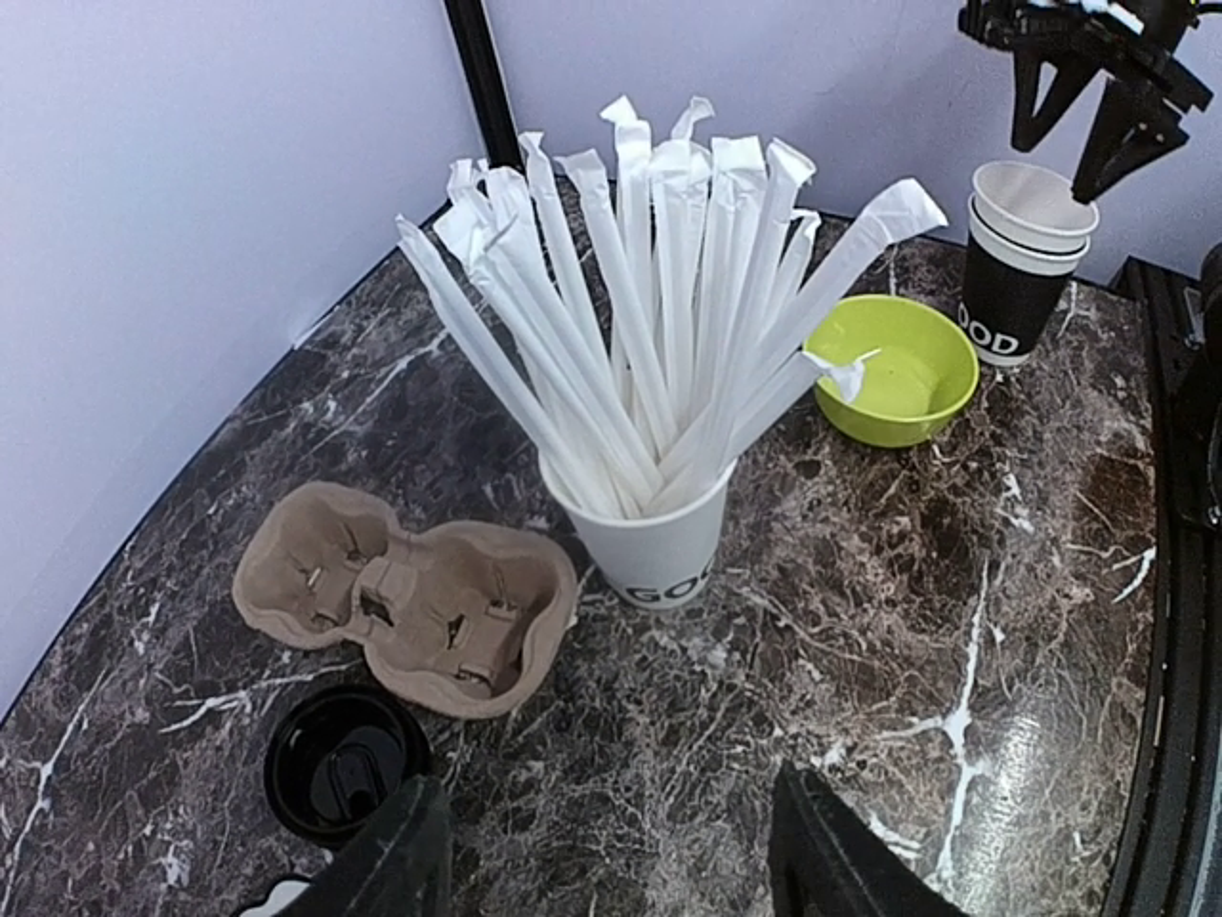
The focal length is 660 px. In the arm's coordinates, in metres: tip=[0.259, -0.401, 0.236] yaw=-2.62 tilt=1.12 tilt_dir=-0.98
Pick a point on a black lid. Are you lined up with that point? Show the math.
Black lid: pixel (340, 753)
Where the gripper would land if it went straight down: (677, 880)
Offset right in the picture ≈ -0.175 m
Offset up in the picture ≈ 0.061 m
Picture right, in the arm's axes = (cos(yaw), sin(yaw)) = (cos(-2.62), sin(-2.62)) = (-0.867, -0.498)
Picture up, in the arm's axes = (-sin(yaw), cos(yaw)) = (0.498, -0.867)
Move = offset right × picture right + offset up × picture up = -0.175 × (-0.867, -0.498) + 0.061 × (0.498, -0.867) = (0.182, 0.034) m
New position = tip + move = (0.259, -0.401) + (0.182, 0.034) = (0.441, -0.367) m
Distance to move = √(0.182² + 0.034²) = 0.185 m
Lined up (within 0.02 m)? 0.185 ≥ 0.02, so no
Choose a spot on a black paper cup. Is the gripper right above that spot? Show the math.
Black paper cup: pixel (1016, 281)
Where the gripper would land if it went straight down: (677, 880)
Offset right in the picture ≈ 0.250 m
Offset up in the picture ≈ 0.292 m
Picture right, in the arm's axes = (cos(yaw), sin(yaw)) = (cos(-2.62), sin(-2.62)) = (-0.867, -0.498)
Picture up, in the arm's axes = (-sin(yaw), cos(yaw)) = (0.498, -0.867)
Move = offset right × picture right + offset up × picture up = 0.250 × (-0.867, -0.498) + 0.292 × (0.498, -0.867) = (-0.071, -0.378) m
New position = tip + move = (0.259, -0.401) + (-0.071, -0.378) = (0.188, -0.779) m
Distance to move = √((-0.071)² + (-0.378)²) = 0.385 m
Lined up (within 0.02 m)? 0.385 ≥ 0.02, so no
